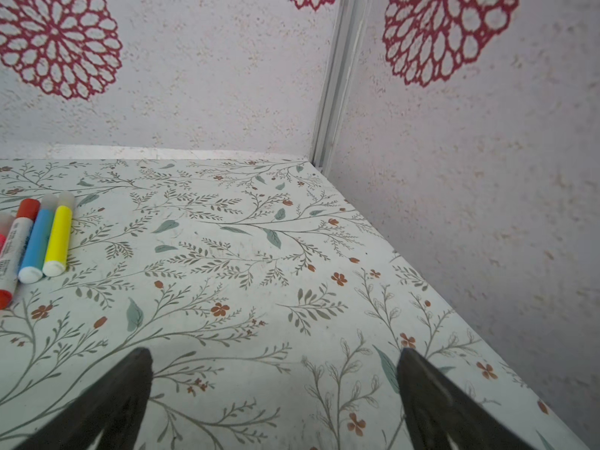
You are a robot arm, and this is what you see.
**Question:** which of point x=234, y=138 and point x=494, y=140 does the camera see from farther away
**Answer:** Point x=234, y=138

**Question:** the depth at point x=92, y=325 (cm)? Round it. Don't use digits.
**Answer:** Eighteen centimetres

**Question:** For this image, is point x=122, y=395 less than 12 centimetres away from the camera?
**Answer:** Yep

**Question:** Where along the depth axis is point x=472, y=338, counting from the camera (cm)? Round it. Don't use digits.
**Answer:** Twenty-five centimetres

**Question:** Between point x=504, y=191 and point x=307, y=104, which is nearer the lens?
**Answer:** Point x=504, y=191

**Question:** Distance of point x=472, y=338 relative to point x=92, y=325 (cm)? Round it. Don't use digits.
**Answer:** Thirty-three centimetres

